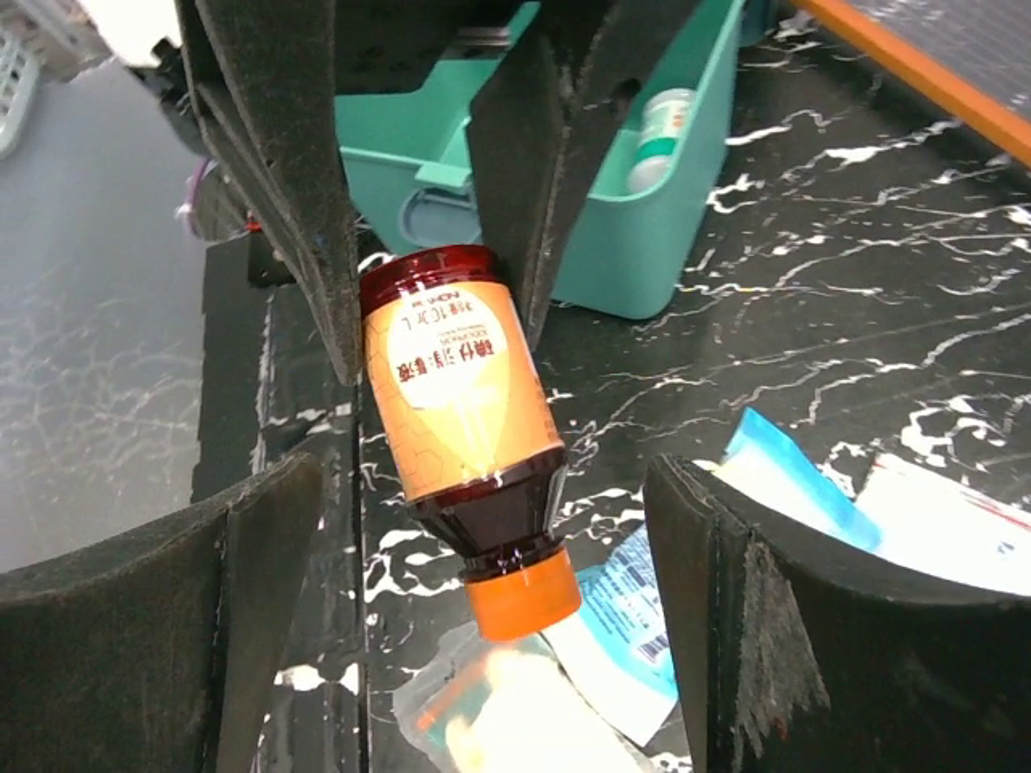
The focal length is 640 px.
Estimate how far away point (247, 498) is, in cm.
10.8
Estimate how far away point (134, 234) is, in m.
0.54
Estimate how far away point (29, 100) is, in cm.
65.6
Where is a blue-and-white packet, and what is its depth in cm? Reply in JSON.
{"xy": [609, 648], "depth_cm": 29.7}
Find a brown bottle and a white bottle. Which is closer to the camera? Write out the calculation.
Brown bottle: at (477, 450), depth ~ 15.2 cm
White bottle: at (664, 119), depth ~ 38.6 cm
Compare the depths: 15.2 < 38.6
Closer: brown bottle
